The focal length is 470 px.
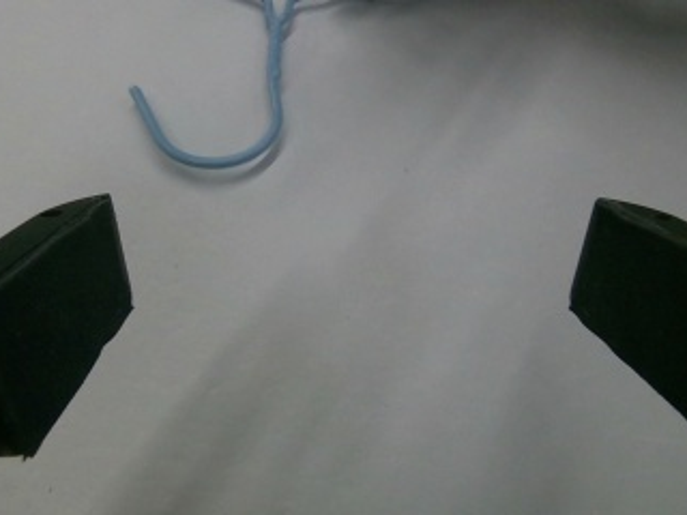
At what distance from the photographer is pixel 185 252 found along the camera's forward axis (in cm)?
15.6

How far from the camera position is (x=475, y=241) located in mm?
172

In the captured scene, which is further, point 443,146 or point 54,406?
point 443,146

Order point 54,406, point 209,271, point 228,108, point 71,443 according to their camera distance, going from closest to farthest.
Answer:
point 54,406 → point 71,443 → point 209,271 → point 228,108

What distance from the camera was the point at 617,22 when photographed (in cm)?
24.1

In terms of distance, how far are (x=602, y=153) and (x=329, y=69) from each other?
0.12 metres

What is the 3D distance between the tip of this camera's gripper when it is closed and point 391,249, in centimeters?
6.1

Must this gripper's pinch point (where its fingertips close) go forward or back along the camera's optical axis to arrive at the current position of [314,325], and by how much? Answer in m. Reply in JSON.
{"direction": "forward", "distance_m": 0.042}

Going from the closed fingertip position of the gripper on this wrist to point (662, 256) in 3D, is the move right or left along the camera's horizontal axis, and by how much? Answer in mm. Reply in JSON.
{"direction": "right", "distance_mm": 50}

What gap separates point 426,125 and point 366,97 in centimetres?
2.8

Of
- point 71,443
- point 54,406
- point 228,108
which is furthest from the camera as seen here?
point 228,108

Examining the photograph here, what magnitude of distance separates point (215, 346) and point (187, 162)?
2.80 inches

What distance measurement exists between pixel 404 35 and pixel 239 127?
0.09 metres

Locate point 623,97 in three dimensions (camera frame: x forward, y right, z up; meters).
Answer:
(0.217, 0.128, 0.073)

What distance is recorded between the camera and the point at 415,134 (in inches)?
7.53

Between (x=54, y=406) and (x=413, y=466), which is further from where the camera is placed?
(x=413, y=466)

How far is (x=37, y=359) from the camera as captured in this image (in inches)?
2.53

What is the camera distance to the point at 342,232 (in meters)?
0.17

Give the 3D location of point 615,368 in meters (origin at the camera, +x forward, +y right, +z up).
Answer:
(0.157, 0.090, -0.037)

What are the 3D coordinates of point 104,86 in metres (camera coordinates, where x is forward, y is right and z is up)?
(0.183, -0.097, 0.069)

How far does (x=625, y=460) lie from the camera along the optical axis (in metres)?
0.14

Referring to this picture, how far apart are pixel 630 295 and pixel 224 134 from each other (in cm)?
14.7

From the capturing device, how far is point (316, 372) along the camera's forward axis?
0.471 feet

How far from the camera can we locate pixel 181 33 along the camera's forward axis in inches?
7.93

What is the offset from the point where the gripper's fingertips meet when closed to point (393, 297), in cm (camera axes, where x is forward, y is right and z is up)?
(5.0, 1.7, -1.8)

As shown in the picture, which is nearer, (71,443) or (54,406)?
(54,406)
